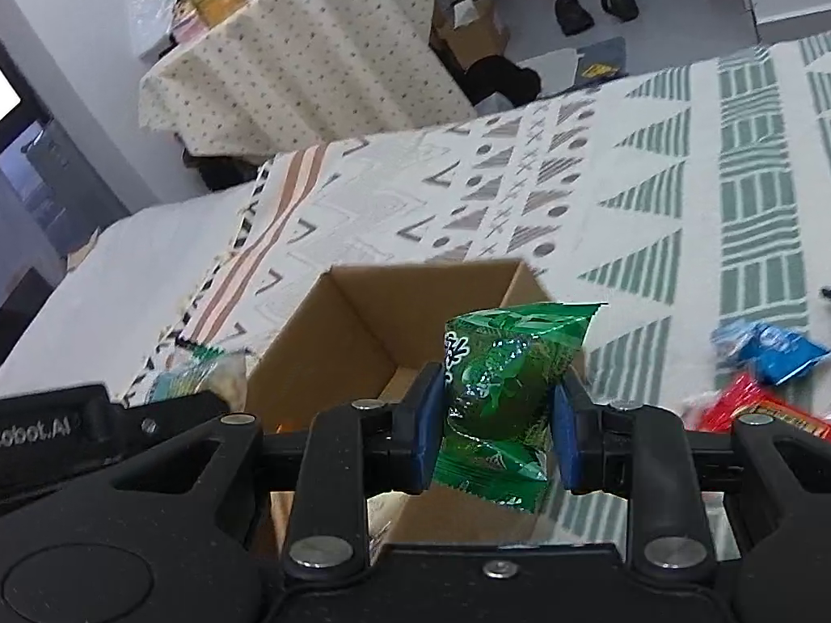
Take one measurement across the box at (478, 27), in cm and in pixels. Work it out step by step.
Actual size ≈ 21.7 cm
Edges: (445, 40), (500, 19)
Apparent size = √((500 - 445)² + (40 - 19)²) = 59 px
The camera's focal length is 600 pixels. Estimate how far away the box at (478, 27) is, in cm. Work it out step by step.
Depth = focal length · actual size / apparent size = 600 · 21.7 / 59 = 220.7 cm
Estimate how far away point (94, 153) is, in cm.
156.8
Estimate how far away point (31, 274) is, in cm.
215.4
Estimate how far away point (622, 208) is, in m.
0.460
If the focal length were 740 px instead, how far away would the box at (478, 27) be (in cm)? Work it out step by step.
Depth = focal length · actual size / apparent size = 740 · 21.7 / 59 = 272.2 cm
